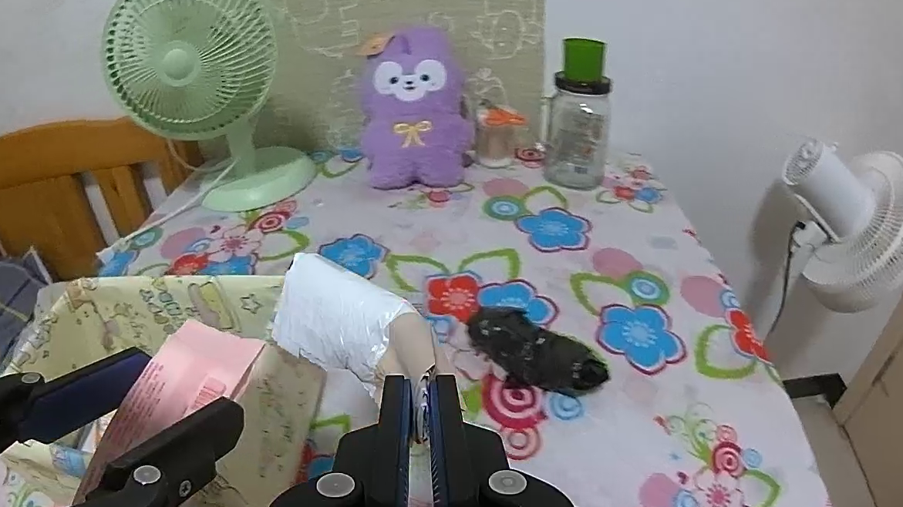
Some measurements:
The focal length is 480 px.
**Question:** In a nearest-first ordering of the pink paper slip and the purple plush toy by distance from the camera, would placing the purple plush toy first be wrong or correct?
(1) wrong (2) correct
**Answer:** 1

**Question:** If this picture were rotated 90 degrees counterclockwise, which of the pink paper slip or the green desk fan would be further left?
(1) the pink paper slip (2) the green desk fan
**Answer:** 2

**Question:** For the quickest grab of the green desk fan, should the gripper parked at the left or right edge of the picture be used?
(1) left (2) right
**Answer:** 1

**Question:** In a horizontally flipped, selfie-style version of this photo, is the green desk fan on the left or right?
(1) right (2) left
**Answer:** 1

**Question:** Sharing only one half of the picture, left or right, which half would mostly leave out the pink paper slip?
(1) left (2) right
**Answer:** 2

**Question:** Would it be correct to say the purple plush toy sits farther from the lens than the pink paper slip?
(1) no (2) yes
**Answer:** 2

